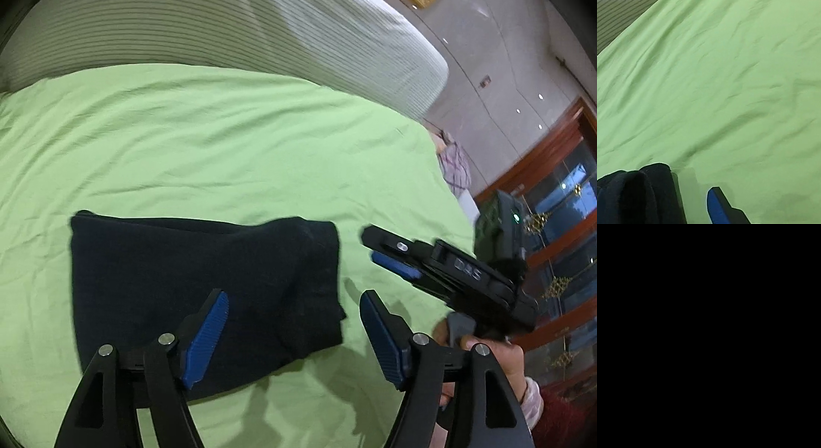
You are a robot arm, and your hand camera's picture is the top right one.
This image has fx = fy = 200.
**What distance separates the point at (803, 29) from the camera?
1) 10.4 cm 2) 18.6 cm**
2

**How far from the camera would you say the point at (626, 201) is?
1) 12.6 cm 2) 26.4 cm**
1

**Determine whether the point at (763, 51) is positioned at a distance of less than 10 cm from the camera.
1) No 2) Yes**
1

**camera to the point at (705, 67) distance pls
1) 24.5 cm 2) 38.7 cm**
1

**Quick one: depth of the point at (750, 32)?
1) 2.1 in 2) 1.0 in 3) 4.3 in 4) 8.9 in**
4

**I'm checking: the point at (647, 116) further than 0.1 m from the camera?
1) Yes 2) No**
1

